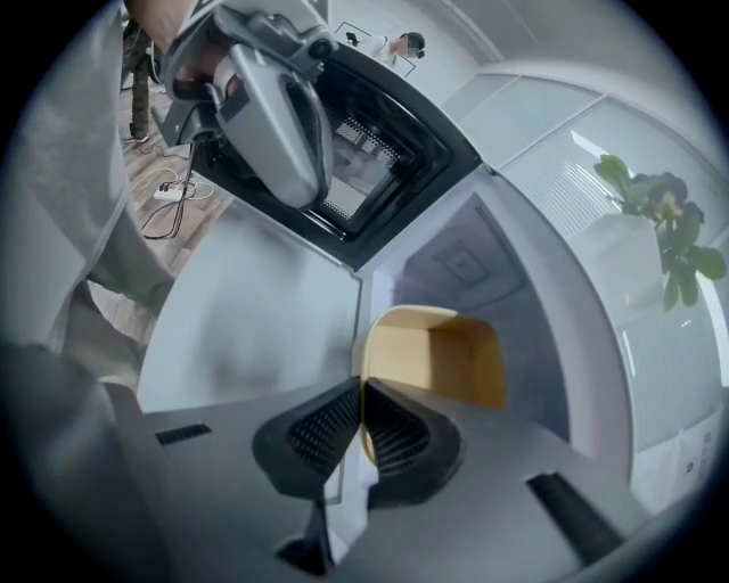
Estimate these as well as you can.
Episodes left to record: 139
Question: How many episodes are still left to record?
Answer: 139 episodes

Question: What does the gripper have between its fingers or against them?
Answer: The rim of a tan container, it seems

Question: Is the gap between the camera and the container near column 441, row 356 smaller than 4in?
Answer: No

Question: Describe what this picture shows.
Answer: A fisheye view from a gripper shows its dark ridged fingers at a yellowish-tan open container, with a black-framed opening, another grey gripper-like device, a leafy plant and people in a room around it.

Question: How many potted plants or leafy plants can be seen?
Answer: There is one leafy plant.

